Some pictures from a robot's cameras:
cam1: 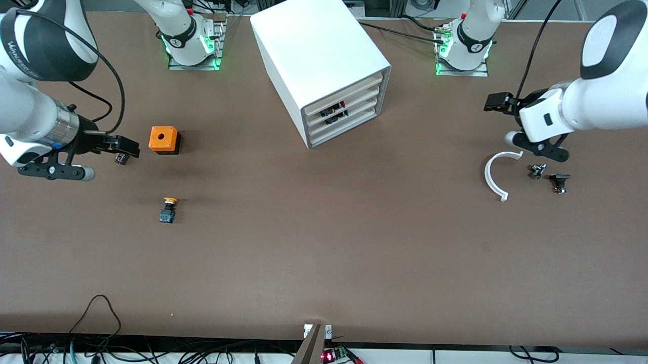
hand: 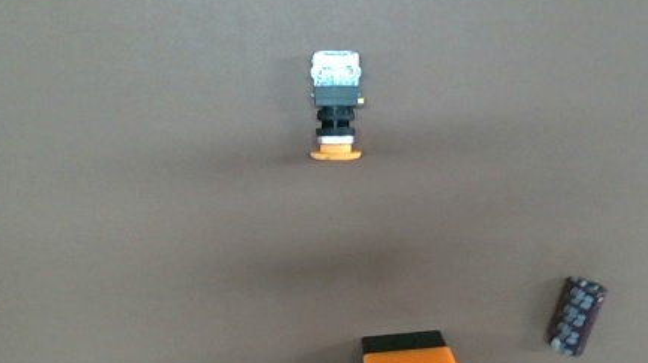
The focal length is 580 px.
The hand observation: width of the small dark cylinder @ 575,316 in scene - 33 mm
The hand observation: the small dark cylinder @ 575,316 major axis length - 67 mm
